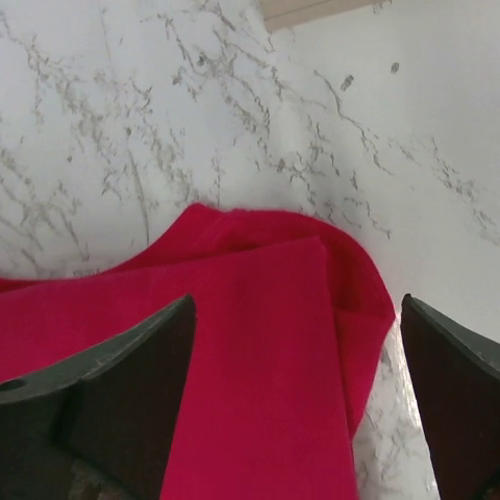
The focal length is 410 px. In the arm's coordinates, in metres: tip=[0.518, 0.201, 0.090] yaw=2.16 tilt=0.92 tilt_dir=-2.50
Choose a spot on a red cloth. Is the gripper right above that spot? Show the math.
Red cloth: at (296, 311)
Spot straight below the gripper: (303, 300)
Offset right in the picture ≈ -0.003 m
Offset up in the picture ≈ -0.005 m
Picture right, in the arm's axes = (cos(yaw), sin(yaw)) = (cos(2.16), sin(2.16)) = (-0.556, 0.831)
Picture up, in the arm's axes = (-sin(yaw), cos(yaw)) = (-0.831, -0.556)
Move = offset right * picture right + offset up * picture up = -0.003 * (-0.556, 0.831) + (-0.005) * (-0.831, -0.556) = (0.006, 0.000) m
Goal = tip + move = (0.518, 0.201) + (0.006, 0.000) = (0.524, 0.201) m
Length of the move = sqrt(0.006^2 + 0.000^2) = 0.006 m
Lined up (within 0.02 m)? 0.006 < 0.02, so yes
